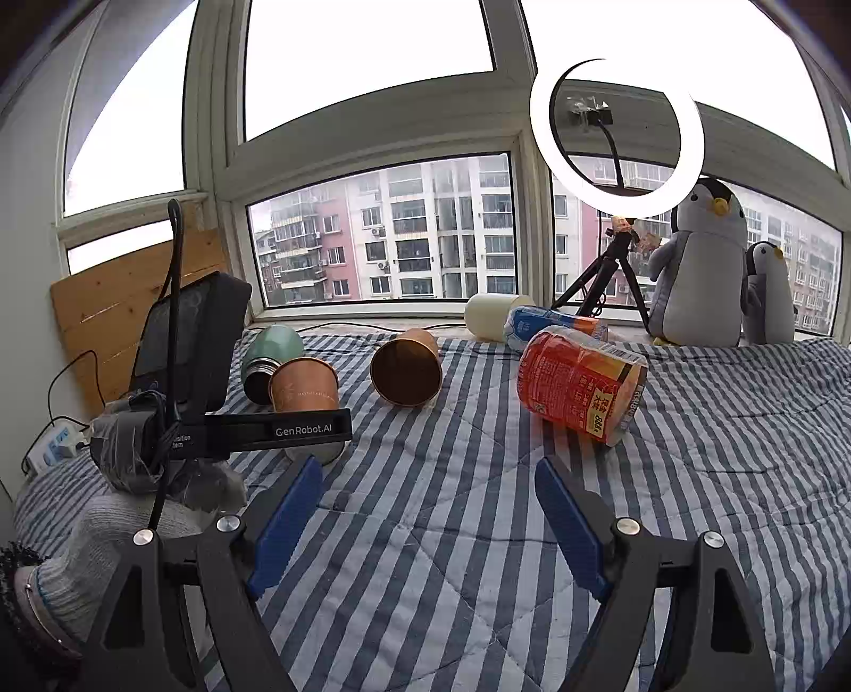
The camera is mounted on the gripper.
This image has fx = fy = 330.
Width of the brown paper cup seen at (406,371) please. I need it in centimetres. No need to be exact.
roughly 7 centimetres

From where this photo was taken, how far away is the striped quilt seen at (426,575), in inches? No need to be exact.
roughly 7 inches

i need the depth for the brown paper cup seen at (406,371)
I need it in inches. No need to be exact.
roughly 14 inches

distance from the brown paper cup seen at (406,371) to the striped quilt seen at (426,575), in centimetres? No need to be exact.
roughly 22 centimetres

